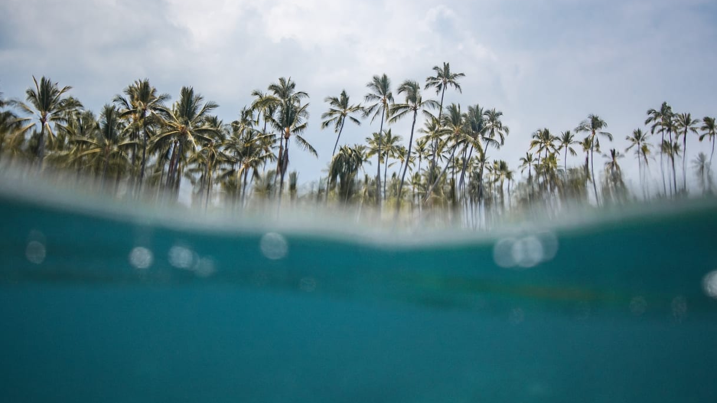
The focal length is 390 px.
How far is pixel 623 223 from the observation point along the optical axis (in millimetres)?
10217

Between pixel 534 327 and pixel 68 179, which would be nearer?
pixel 68 179

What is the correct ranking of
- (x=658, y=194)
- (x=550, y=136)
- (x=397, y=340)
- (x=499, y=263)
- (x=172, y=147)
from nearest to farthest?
1. (x=658, y=194)
2. (x=499, y=263)
3. (x=397, y=340)
4. (x=172, y=147)
5. (x=550, y=136)

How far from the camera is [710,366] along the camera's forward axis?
1792cm

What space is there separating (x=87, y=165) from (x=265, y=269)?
21.2 meters

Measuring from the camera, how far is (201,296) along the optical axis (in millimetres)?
18513

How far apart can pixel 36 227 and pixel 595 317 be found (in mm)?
20868

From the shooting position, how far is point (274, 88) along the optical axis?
3050cm

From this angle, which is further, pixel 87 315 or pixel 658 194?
pixel 87 315

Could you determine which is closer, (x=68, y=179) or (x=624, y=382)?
(x=68, y=179)

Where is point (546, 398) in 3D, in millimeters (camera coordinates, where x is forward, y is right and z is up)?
(21007, 10196, -10711)

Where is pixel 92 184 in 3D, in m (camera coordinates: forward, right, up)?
(10.48, -7.11, 0.46)

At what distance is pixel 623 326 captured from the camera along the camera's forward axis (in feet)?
55.2

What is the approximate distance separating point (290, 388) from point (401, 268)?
14021mm

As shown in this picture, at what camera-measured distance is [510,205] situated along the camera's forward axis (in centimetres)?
1187

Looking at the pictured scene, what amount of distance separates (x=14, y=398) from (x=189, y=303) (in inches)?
334

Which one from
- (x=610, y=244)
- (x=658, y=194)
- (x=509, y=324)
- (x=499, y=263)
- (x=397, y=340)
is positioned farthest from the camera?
(x=397, y=340)

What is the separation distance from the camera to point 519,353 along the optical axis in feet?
72.4

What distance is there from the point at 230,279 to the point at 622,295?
15.3m

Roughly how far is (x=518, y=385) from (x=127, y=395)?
75.7 feet

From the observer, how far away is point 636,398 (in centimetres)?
2099

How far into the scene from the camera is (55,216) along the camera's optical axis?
11.2 m

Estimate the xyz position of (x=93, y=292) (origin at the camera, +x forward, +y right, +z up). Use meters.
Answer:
(16.63, -11.23, -3.85)
